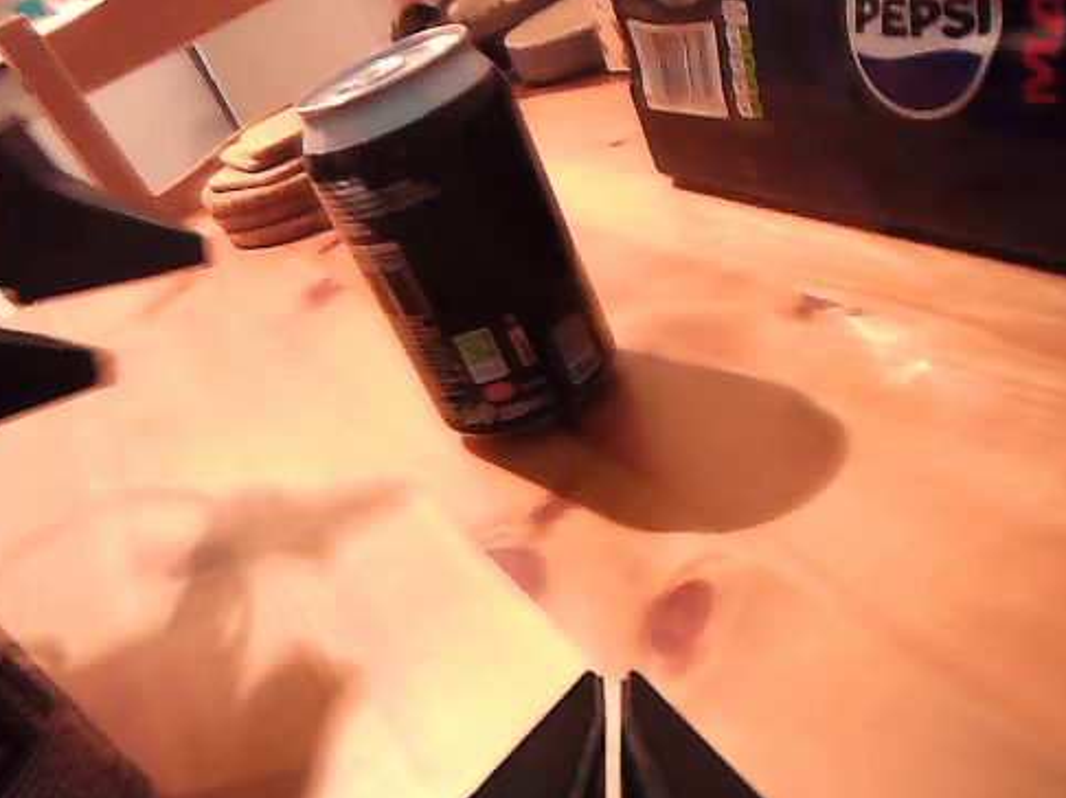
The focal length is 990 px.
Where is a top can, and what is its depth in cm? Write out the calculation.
Position in the image: (393, 88)
Edge pixels: (305, 131), (472, 48)
Apparent size = √((472 - 305)² + (131 - 48)²) = 186 px
Actual size ≈ 5.2 cm
Depth = focal length · actual size / apparent size = 990 · 5.2 / 186 = 27.7 cm
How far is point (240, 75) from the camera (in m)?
1.748
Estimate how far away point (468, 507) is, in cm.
30.3
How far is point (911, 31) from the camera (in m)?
0.283
